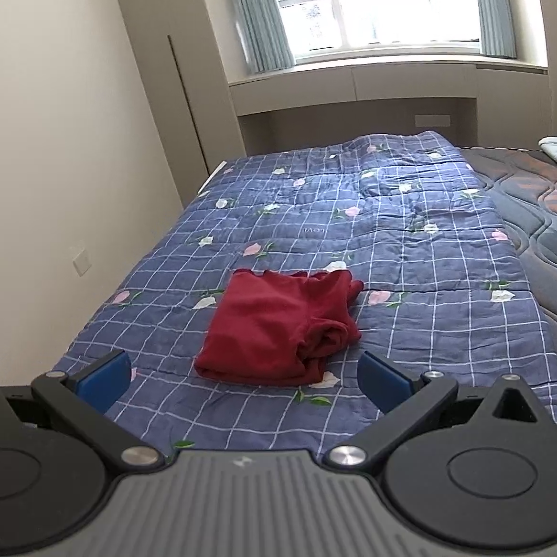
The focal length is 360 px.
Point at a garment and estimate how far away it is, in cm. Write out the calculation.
Location: (276, 327)
Endpoints: (209, 327), (357, 328)
Size in the image = sqrt((357 - 209)**2 + (328 - 327)**2) = 148 px
True size ~ 25.1 cm
Depth = focal length * true size / size in the image = 360 * 25.1 / 148 = 61.1 cm
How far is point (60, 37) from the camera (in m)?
1.352
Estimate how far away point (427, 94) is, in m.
1.531
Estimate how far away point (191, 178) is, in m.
2.323
